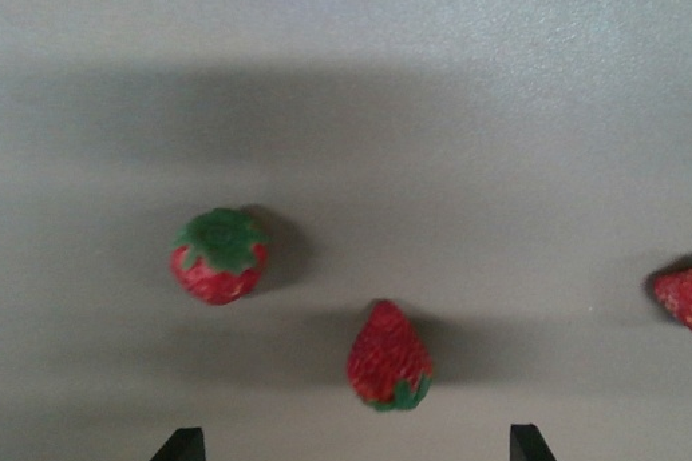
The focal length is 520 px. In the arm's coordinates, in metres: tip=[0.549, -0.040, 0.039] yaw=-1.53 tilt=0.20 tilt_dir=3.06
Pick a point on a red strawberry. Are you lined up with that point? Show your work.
Red strawberry: at (391, 369)
Where the gripper would land: (362, 405)
Gap right in the picture ≈ 0.010 m
Gap up in the picture ≈ 0.013 m
Picture right, in the arm's axes = (cos(yaw), sin(yaw)) = (cos(-1.53), sin(-1.53)) = (0.041, -0.999)
Picture up, in the arm's axes = (-sin(yaw), cos(yaw)) = (0.999, 0.041)
Move = gap right · picture right + gap up · picture up = 0.010 · (0.041, -0.999) + 0.013 · (0.999, 0.041) = (0.013, -0.009) m
Target = tip + move = (0.549, -0.040) + (0.013, -0.009) = (0.562, -0.049) m
Distance to move = √(0.013² + (-0.009)²) = 0.016 m
Lined up (within 0.02 m)? 0.016 < 0.02, so yes
